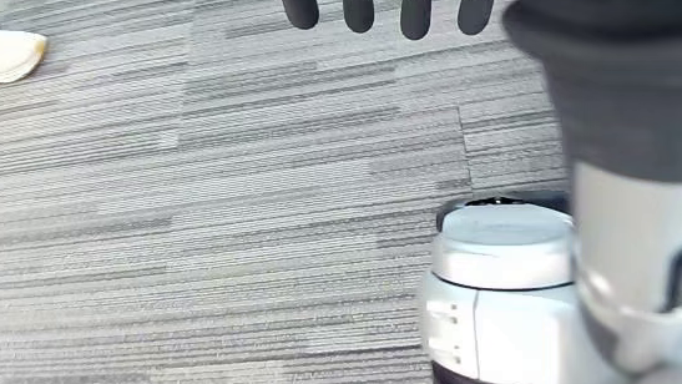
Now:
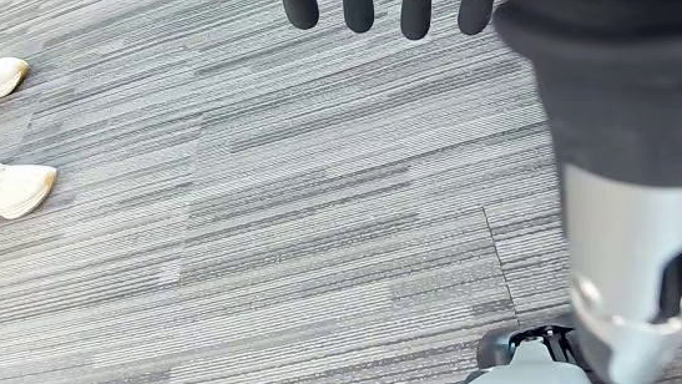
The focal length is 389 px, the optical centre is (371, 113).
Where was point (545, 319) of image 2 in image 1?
[495, 194]
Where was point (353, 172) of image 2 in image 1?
[343, 67]
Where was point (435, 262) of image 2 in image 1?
[410, 147]
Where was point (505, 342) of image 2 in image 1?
[461, 206]
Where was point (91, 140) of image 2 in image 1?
[81, 13]
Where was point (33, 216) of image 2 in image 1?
[26, 81]
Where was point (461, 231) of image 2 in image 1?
[436, 124]
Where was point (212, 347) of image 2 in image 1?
[210, 201]
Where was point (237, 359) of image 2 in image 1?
[232, 211]
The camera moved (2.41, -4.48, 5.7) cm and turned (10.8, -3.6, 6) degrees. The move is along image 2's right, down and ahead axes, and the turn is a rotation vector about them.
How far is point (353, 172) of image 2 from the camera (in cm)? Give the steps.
In image 1: (343, 67)
Lens distortion: small
Without the rotation = (343, 67) rotated by (-10.8, 3.6, -6) degrees = (367, 142)
Disparity in y = 142 - 172 = -30 px
Pixels from centre = 142 - 113 = 29 px
Depth = (focal length · move down - pixels from centre · move ahead) / disparity = (389 · (-4.48) - 29 · 5.7) / (-30) = (-1742.72 - 165.3) / (-30) = -1908.02 / (-30) = 63.6 cm
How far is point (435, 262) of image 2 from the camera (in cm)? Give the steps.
In image 1: (410, 147)
Lens distortion: small
Without the rotation = (410, 147) rotated by (-10.8, 3.6, -6) degrees = (444, 218)
Disparity in y = 218 - 262 = -44 px
Pixels from centre = 218 - 113 = 105 px
Depth = (focal length · move down - pixels from centre · move ahead) / disparity = (389 · (-4.48) - 105 · 5.7) / (-44) = (-1742.72 - 598.5) / (-44) = -2341.22 / (-44) = 53.2 cm
